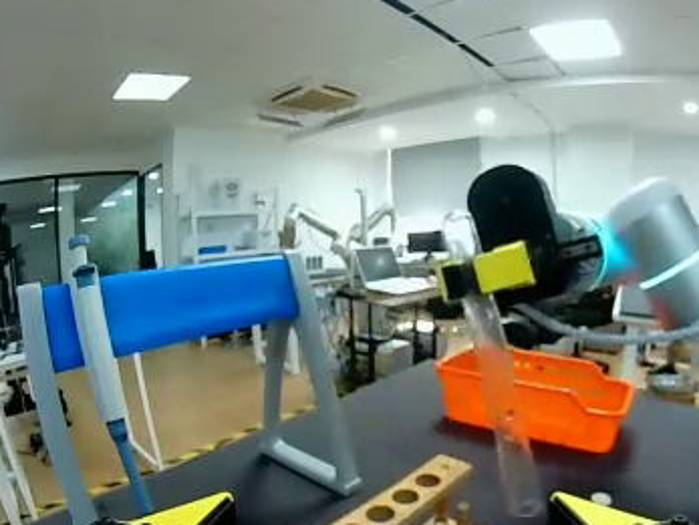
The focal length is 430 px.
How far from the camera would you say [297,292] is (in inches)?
17.95

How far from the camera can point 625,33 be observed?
7.560ft

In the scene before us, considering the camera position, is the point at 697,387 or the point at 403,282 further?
the point at 403,282

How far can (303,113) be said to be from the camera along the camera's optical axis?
4801 mm

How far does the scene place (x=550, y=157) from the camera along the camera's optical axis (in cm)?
500.5

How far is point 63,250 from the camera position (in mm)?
4760

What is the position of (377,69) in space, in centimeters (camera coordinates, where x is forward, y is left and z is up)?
(361.8, -21.5, 177.6)

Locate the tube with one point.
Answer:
[504,415]

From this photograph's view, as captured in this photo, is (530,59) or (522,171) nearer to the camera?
(522,171)

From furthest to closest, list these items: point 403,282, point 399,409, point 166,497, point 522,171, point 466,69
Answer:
point 466,69, point 403,282, point 399,409, point 166,497, point 522,171

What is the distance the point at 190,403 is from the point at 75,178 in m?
4.024

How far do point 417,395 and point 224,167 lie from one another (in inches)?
190.11

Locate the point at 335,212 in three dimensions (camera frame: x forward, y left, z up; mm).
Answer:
(6182, 207, 732)

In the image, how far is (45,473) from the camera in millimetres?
1703

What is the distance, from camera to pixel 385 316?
3.466 meters

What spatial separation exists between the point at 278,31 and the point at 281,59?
0.508 metres

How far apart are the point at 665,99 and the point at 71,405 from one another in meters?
5.835

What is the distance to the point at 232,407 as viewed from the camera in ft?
8.729
